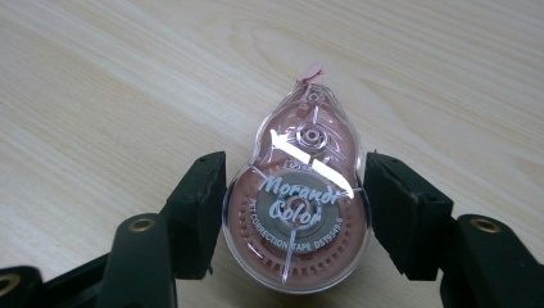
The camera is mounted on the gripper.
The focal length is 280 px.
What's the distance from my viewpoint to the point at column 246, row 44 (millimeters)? Approximately 161 mm.
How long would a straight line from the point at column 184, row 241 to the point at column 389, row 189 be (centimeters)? 5.6 cm or so.
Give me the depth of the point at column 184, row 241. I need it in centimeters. About 6.8 cm from the camera.
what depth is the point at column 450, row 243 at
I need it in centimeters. That's 6.5 cm.
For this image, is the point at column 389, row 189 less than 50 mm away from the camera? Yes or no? No
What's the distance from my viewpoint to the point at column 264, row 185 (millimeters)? About 81 mm from the camera.
